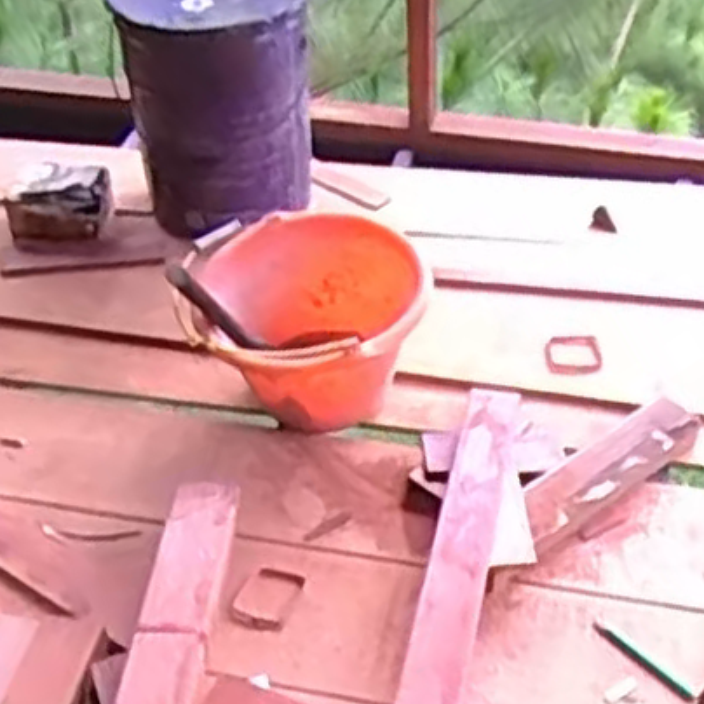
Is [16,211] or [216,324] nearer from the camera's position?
[216,324]

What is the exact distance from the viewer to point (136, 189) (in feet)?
6.692

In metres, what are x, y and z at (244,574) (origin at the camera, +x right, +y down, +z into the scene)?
(-0.130, 0.270, 1.359)

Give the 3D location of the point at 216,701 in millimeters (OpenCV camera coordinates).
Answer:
(-146, 377, 1202)

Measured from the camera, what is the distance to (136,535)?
4.584 feet

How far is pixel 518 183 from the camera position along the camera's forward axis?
6.641ft

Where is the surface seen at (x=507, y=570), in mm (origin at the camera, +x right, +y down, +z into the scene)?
(184, 258, 1315)

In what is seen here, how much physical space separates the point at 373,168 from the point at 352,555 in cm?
86.4

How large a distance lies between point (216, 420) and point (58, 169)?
2.060 ft

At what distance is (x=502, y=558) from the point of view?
51.29 inches

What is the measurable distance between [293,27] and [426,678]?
3.465 ft

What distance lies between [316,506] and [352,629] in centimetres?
20.4

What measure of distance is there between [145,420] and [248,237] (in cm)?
28.7

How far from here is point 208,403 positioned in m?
1.625

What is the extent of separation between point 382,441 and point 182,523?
37.2cm

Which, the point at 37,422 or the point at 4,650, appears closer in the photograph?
the point at 4,650

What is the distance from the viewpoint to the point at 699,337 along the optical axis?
172.9 centimetres

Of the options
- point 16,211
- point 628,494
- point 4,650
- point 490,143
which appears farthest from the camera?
point 490,143

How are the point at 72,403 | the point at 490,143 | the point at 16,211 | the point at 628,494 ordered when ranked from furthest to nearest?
the point at 490,143 → the point at 16,211 → the point at 72,403 → the point at 628,494

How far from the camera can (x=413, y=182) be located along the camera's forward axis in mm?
2026

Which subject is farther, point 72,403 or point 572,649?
point 72,403

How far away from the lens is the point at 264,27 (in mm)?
1718

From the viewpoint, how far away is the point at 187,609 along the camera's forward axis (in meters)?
1.190
